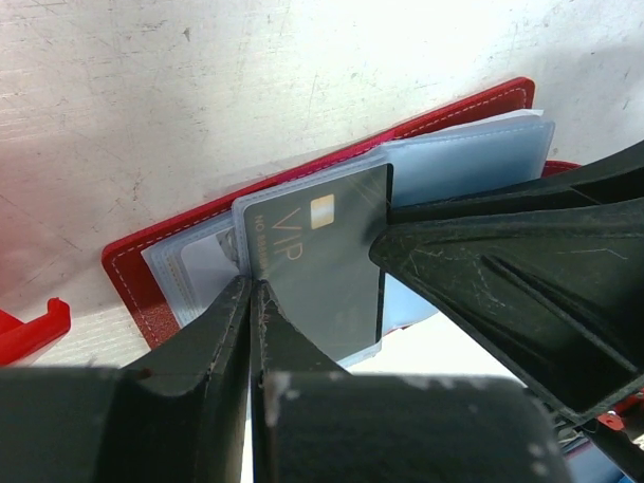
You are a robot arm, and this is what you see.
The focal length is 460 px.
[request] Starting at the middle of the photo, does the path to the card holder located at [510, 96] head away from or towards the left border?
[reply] away from
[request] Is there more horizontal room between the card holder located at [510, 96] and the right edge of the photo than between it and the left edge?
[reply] no
